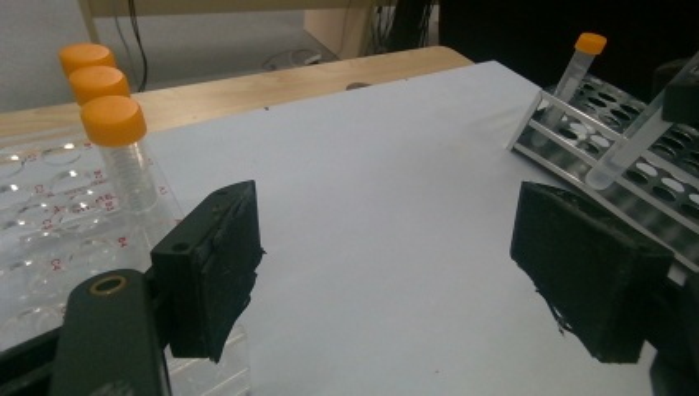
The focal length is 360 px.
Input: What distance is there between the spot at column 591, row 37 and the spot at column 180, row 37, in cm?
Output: About 207.6 cm
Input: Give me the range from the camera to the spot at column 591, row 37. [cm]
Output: About 30.3 cm
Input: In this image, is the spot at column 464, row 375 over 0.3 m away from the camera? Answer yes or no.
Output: No
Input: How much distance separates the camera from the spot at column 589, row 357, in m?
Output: About 0.234 m
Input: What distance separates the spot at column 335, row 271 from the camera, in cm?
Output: About 24.6 cm
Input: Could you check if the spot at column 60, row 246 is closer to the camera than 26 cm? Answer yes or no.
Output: Yes
